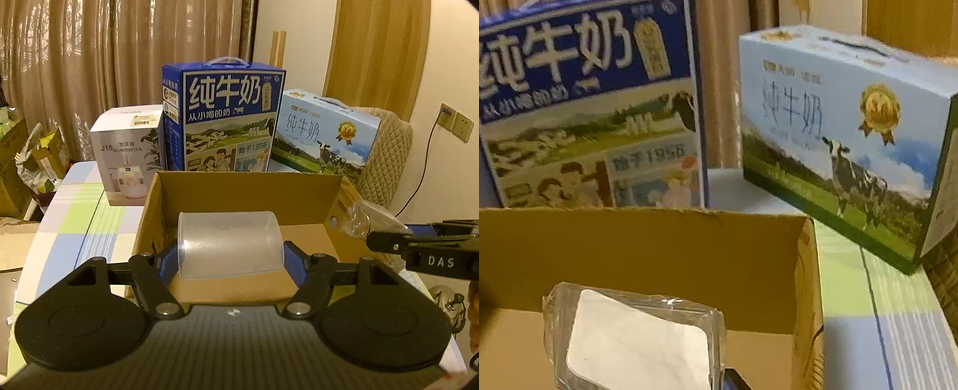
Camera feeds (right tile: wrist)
Is the separation between the point at <821, 239> and the camera under 0.8 m? Return a boolean.
true

Along the optical axis, what's the offset from the point at <639, 382> to the point at <779, 114>?
0.405 m

distance from camera to the point at <864, 165>?
0.440 m

